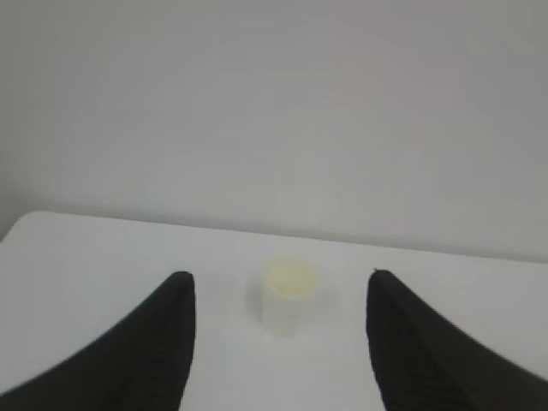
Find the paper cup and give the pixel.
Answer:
[289,295]

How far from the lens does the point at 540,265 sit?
2.505ft

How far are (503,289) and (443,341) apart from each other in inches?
28.25

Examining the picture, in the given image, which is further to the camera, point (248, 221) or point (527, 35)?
point (248, 221)

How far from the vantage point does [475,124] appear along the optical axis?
0.615 m

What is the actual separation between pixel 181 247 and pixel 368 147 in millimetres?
332

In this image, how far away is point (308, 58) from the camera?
1.859ft

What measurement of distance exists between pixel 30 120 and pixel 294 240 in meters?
0.450

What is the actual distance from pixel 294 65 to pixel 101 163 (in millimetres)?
341

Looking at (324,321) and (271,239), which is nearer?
(324,321)

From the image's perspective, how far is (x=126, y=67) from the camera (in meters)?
0.578

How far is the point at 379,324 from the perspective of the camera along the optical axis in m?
0.106

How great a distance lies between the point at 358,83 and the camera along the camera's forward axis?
0.585 m

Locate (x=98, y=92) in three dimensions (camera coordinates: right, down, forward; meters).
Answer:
(-0.249, -0.141, 0.600)

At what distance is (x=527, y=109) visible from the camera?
1.958 feet

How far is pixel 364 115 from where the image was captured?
2.009 feet

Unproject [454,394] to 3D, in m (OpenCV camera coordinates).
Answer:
(0.030, 0.033, 0.070)
